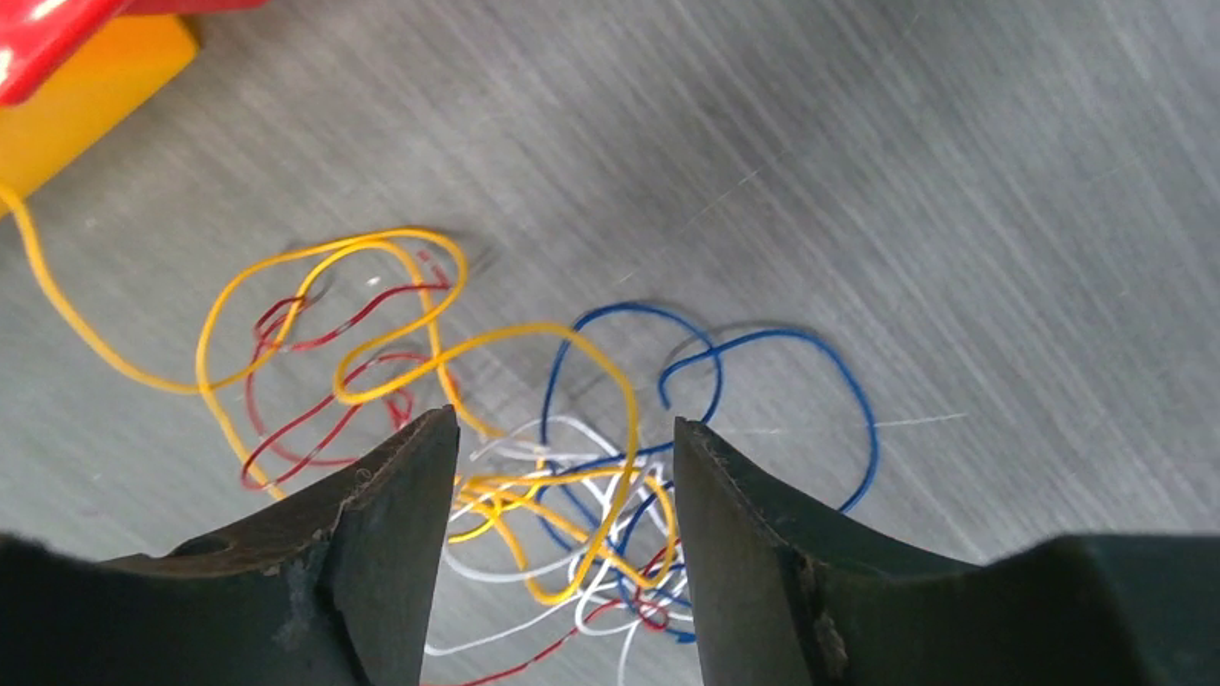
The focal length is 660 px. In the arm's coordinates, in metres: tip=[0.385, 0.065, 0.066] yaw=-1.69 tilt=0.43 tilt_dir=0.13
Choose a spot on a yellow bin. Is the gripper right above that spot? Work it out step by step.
Yellow bin: pixel (14, 143)
Going straight down, the gripper lands at: (585, 327)
Error right in the picture ~ -0.123 m
Error up in the picture ~ 0.058 m
Picture right, in the arm's axes = (cos(yaw), sin(yaw)) = (cos(-1.69), sin(-1.69)) = (-0.119, -0.993)
Picture up, in the arm's axes = (-sin(yaw), cos(yaw)) = (0.993, -0.119)
Move = error right * picture right + error up * picture up = -0.123 * (-0.119, -0.993) + 0.058 * (0.993, -0.119) = (0.072, 0.115) m
Target = tip + move = (0.385, 0.065) + (0.072, 0.115) = (0.457, 0.180) m
Distance to move = sqrt(0.072**2 + 0.115**2) = 0.136 m
Lined up (within 0.02 m)? 0.136 >= 0.02, so no
